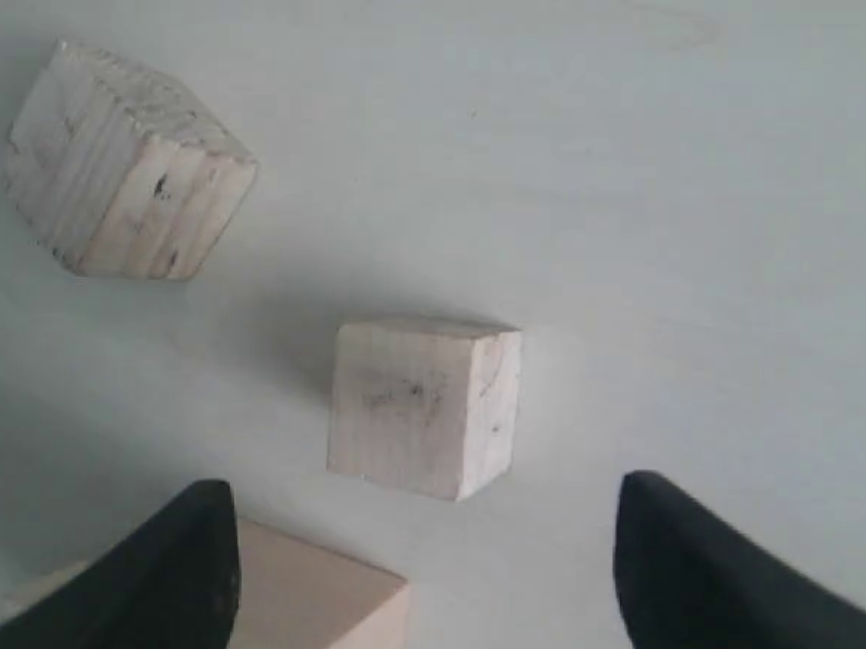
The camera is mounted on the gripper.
- If the arm must grab whichever item is horizontally nearer the right edge of the image, which does it take, the large pale wood cube seen at (128,178) or the small wood cube seen at (424,408)?
- The small wood cube.
- In the camera's view, shifting the gripper which way, left or right, would narrow the sideways gap to the large pale wood cube seen at (128,178)?
- Left.
